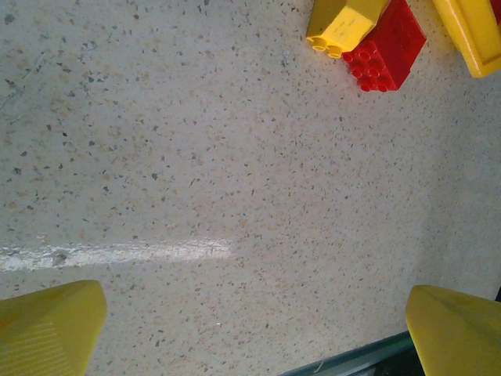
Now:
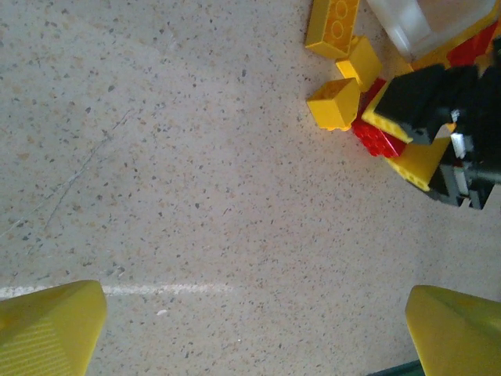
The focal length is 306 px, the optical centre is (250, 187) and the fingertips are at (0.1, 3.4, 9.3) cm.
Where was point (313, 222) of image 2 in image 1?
[304, 191]
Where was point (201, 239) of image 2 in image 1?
[163, 216]
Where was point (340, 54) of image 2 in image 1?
out of view
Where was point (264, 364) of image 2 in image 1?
[250, 345]
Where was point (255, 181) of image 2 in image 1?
[229, 144]
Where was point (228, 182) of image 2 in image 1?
[194, 146]
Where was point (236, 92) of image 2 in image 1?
[196, 26]
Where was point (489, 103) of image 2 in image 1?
out of view
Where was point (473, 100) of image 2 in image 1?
out of view
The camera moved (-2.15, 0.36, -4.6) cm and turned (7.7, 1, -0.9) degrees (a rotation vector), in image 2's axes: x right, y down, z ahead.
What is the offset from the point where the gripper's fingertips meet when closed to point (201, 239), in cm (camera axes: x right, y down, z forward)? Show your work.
In image 1: (163, 216)
Lens distortion: small
With the camera's turn undone = (163, 216) rotated by (-7.7, -1, 0.9) degrees = (154, 257)
Parallax in x = 154 - 201 = -47 px
Pixels from centre = 154 - 250 = -96 px
Depth = (focal length * move right - pixels from centre * move ahead) / parallax = (306 * (-2.15) - (-96) * (-4.6)) / (-47) = (-657.9 - 441.6) / (-47) = -1099.5 / (-47) = 23.4 cm
Right of the camera = (x - centre x) * depth / focal length = (201 - 250) * 23.4 / 306 = -3.7 cm
Down from the camera = (y - centre y) * depth / focal length = (239 - 187) * 23.4 / 306 = 4.0 cm
From the fingertips = (right, down, depth) - fingertips = (-3.7, 4.0, 23.4) - (0.1, 3.4, 9.3) = (-3.8, 0.6, 14.1) cm
Between the fingers? no
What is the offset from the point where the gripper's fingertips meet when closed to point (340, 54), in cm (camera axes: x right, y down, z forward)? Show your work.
In image 1: out of view, so can't triangulate
Estimated depth ≈ 25.1 cm
Right of the camera = (x - centre x) * depth / focal length = (340 - 250) * 25.1 / 306 = 7.4 cm
Down from the camera = (y - centre y) * depth / focal length = (54 - 187) * 25.1 / 306 = -10.9 cm
From the fingertips = (right, down, depth) - fingertips = (7.4, -10.9, 25.1) - (0.1, 3.4, 9.3) = (7.3, -14.3, 15.8) cm
Between the fingers? no
